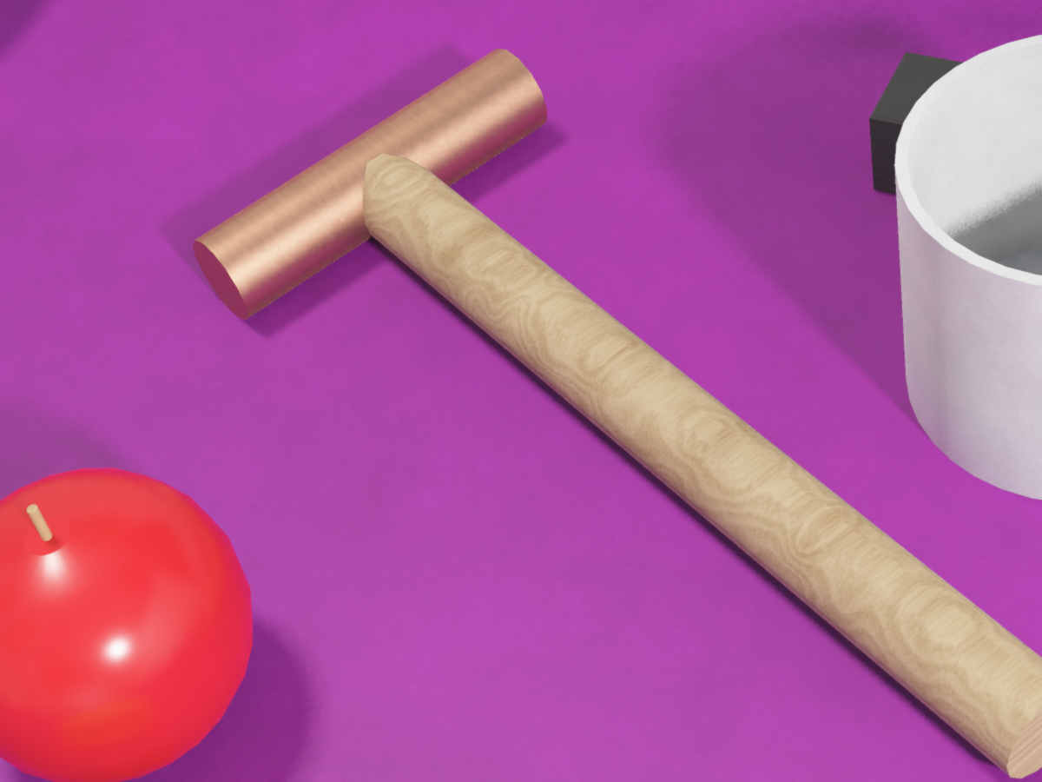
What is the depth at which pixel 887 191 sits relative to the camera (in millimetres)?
617

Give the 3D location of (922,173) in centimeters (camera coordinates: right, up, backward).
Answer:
(10.0, 5.4, -53.9)

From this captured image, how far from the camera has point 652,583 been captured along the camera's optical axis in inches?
21.33

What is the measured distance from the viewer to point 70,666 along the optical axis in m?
0.481

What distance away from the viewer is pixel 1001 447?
1.742 feet

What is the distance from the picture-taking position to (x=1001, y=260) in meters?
0.588

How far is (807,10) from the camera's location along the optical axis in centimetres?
67.8

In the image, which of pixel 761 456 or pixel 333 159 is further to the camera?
pixel 333 159

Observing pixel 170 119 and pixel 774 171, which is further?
pixel 170 119

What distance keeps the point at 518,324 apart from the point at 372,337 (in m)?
0.055

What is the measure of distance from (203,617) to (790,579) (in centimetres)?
13.8

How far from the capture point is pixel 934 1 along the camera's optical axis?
2.200 feet

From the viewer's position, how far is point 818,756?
501mm

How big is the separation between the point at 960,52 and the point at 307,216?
0.203m

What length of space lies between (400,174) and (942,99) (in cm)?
16.3

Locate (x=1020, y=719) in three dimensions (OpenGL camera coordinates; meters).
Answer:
(0.108, -0.071, -0.472)

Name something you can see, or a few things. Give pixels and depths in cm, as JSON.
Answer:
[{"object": "hammer", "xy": [627, 392], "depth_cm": 55.3}]
